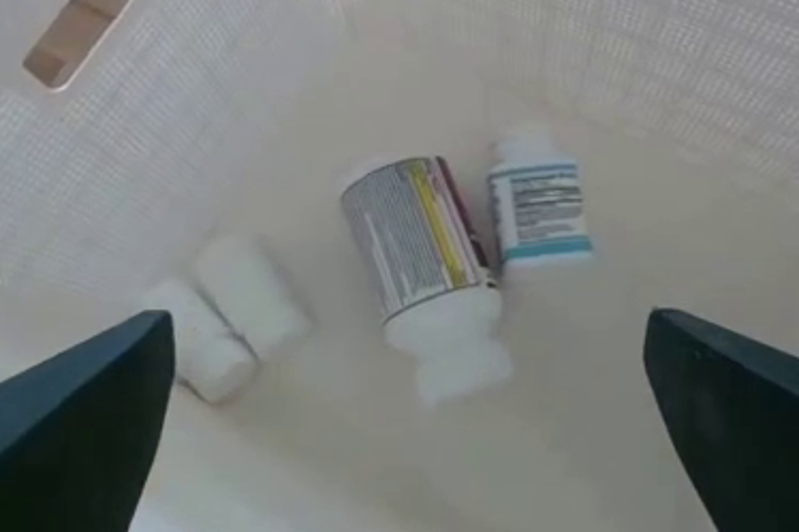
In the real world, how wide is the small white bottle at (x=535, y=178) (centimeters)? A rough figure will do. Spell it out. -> Five centimetres
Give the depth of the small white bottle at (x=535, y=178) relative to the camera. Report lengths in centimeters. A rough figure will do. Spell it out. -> Thirty-nine centimetres
